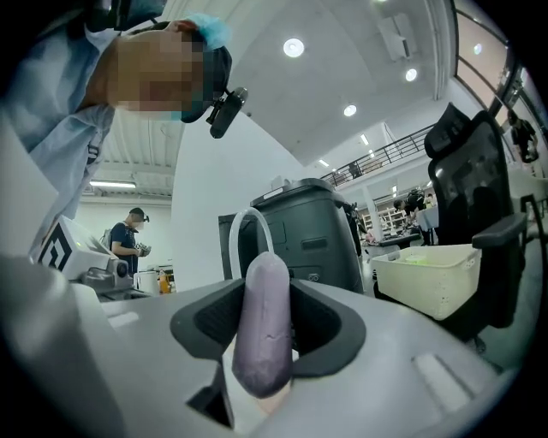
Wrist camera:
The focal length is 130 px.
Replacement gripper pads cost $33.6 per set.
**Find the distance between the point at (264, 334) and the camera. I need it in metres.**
0.07 meters.

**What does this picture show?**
A gripper holds a purple, elongated object up close in a bright indoor workspace, with people and equipment around it.

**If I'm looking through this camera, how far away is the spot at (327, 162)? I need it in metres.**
5.66 meters.

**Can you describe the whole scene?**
A gripper with dark jaws is in the foreground with a long purple object between them, inside a large white room with ceiling lights. A person wearing a hair cover and headgear leans in at the upper left, and another person in a cap stands farther back. On the right, a pale plastic bin sits on a black office chair, and a large dark container stands near the middle.

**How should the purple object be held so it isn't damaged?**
Gently, around its middle.

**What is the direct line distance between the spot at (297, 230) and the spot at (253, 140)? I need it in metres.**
2.36 meters.

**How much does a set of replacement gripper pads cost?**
A set costs $33.6.

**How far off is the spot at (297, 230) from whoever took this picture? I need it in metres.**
0.62 meters.

